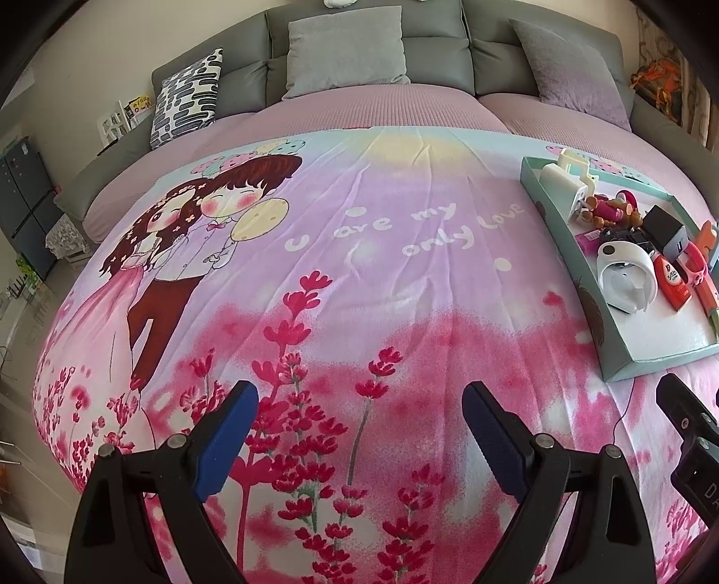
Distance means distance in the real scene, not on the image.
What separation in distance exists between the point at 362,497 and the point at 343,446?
0.091 feet

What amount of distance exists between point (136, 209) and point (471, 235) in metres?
0.539

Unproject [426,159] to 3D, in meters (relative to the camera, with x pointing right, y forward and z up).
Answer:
(0.080, 0.284, 0.177)

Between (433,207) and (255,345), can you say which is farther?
(433,207)

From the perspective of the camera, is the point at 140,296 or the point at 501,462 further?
the point at 140,296

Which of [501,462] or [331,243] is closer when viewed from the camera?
[501,462]

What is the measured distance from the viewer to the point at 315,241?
8.78 inches

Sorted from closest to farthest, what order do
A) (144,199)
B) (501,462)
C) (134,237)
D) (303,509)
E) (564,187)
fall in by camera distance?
(501,462)
(303,509)
(564,187)
(134,237)
(144,199)

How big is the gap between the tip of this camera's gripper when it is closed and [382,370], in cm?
2.2

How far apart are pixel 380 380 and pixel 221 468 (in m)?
0.094

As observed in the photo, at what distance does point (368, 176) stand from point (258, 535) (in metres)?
0.316

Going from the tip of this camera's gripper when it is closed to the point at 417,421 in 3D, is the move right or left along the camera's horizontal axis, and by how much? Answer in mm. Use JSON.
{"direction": "right", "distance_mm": 30}

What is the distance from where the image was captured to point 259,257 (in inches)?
8.71

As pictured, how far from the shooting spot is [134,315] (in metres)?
0.205

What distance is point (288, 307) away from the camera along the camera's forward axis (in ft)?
0.606

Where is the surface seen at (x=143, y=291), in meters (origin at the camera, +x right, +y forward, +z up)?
(-0.224, 0.224, 0.018)

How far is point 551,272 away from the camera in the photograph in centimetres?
17.0

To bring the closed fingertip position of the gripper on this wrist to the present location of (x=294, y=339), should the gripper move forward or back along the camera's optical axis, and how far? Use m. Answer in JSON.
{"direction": "forward", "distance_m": 0.038}

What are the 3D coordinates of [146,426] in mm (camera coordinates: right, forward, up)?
(-148, 138, -82)

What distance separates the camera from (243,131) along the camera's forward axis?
537mm

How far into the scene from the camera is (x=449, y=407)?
5.09 inches

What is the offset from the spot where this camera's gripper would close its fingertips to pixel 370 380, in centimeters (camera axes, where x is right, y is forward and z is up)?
(0.7, 1.5, -0.4)

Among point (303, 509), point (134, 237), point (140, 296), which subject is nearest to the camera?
point (303, 509)

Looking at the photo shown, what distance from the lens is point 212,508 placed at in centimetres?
10.5

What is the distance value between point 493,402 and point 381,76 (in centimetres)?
90.7

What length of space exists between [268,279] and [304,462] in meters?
0.136

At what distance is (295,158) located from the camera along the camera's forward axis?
12.90 inches
